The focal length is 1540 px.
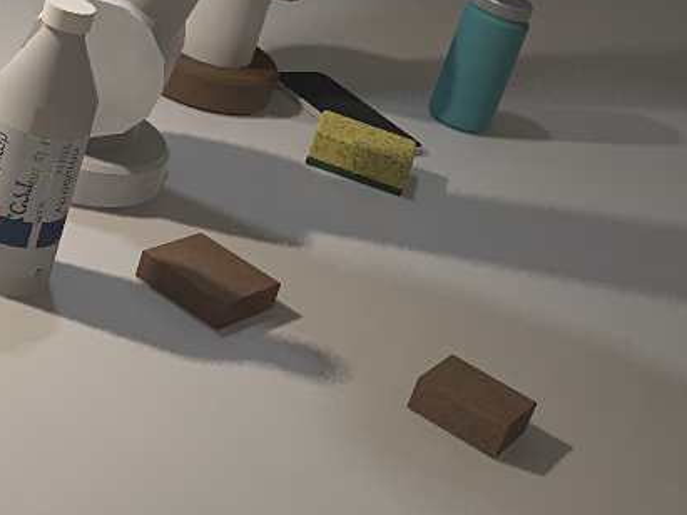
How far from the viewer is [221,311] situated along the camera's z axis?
1010 millimetres

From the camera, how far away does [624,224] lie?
142.8cm

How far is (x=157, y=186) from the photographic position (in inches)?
45.32

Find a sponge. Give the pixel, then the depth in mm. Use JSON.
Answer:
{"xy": [361, 152], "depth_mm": 1301}

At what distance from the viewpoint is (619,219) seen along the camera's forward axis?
56.49 inches

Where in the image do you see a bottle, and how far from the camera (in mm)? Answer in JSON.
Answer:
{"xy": [30, 156], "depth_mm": 926}

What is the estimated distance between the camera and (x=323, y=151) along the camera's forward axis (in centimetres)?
130.4

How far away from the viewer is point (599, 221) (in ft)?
4.641

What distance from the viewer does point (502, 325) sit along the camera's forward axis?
1.160m

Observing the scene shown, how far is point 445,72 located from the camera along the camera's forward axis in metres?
1.497
